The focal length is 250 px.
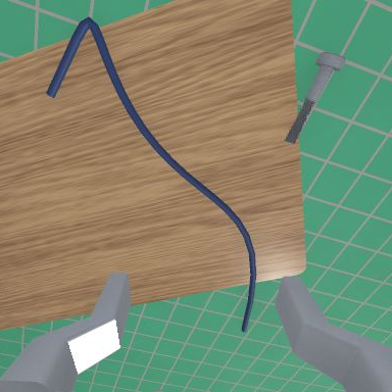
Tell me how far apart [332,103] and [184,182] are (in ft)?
0.385

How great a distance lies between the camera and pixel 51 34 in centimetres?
14.7

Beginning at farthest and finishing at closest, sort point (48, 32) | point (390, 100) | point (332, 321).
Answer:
point (332, 321)
point (390, 100)
point (48, 32)

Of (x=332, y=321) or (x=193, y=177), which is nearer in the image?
(x=193, y=177)

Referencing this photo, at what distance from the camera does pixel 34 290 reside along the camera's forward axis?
243mm

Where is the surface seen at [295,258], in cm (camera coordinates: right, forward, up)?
(9.2, 24.0, -5.9)

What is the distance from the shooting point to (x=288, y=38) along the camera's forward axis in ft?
0.516

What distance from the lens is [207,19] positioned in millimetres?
149

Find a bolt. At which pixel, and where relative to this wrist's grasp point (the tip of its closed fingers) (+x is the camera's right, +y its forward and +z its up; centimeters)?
[315, 90], offset (7.1, 2.9, 11.7)

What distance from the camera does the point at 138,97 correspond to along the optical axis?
16.6 centimetres

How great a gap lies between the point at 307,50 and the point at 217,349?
0.315 metres

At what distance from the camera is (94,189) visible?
0.195 m

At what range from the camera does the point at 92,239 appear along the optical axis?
8.57 inches

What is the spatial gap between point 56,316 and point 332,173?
30.8 centimetres

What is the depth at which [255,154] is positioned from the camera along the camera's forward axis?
0.191 m

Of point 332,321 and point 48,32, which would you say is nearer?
point 48,32

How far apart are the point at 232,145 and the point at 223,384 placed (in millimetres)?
331

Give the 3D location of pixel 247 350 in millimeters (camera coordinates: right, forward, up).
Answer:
(62, 306, -188)
